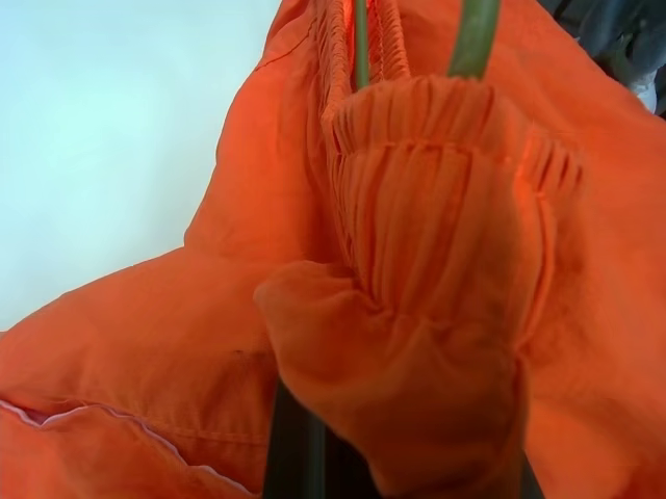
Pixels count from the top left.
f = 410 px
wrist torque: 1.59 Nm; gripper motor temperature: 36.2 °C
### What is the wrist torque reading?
1.59 Nm

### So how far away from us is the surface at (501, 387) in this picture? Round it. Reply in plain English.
7 centimetres, roughly.

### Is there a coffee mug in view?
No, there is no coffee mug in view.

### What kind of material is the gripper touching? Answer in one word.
Fabric

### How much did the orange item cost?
Can't tell from the photo

